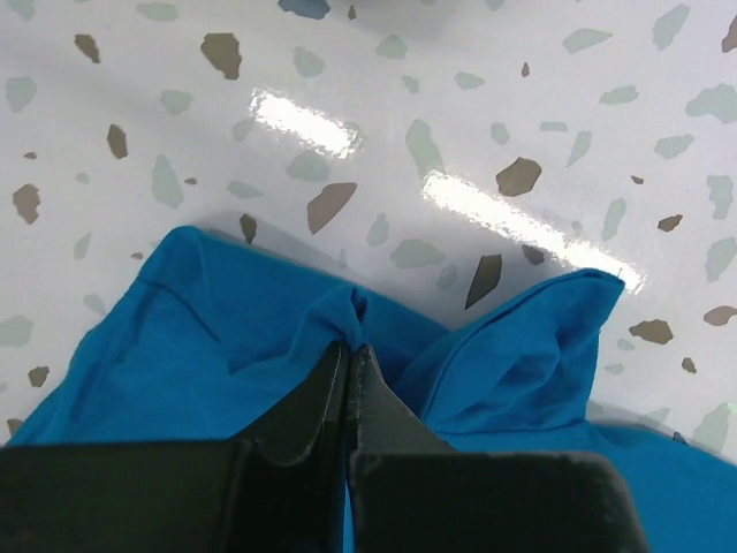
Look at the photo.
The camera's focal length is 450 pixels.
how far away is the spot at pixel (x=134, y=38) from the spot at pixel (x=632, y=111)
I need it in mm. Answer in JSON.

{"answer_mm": 205}

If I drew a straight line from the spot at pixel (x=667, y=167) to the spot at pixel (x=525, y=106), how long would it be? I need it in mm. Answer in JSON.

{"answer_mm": 64}

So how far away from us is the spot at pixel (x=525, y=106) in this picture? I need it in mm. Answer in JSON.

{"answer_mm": 180}

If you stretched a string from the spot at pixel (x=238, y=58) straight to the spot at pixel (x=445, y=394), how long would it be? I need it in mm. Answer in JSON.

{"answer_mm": 161}

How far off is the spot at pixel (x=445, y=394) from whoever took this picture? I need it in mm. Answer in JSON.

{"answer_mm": 185}

